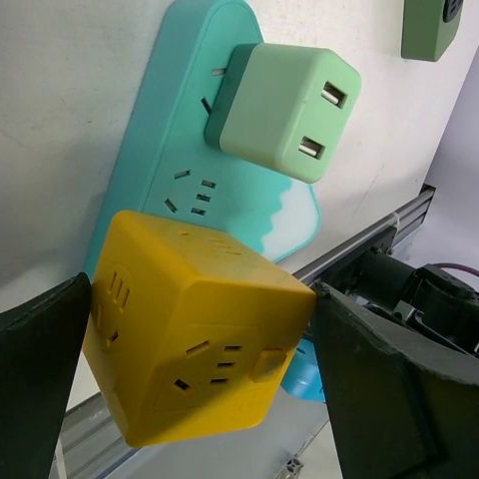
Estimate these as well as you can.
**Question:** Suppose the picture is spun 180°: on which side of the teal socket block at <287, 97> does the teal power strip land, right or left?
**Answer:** right

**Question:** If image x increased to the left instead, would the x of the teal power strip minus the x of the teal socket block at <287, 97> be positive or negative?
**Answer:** positive

